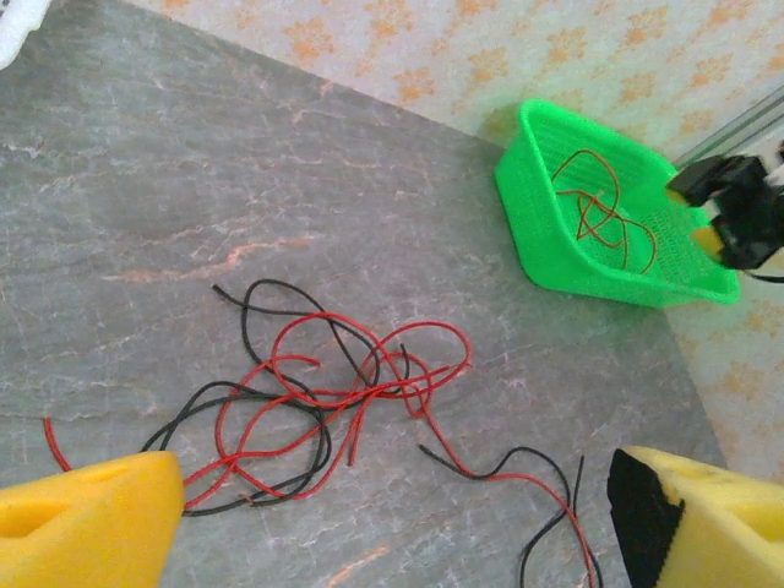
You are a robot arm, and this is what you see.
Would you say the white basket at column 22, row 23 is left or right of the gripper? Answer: Left.
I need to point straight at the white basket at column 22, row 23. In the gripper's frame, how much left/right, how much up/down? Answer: Left by 0.222 metres; up by 0.093 metres.
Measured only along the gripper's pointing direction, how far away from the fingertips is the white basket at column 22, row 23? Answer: ~0.255 metres.
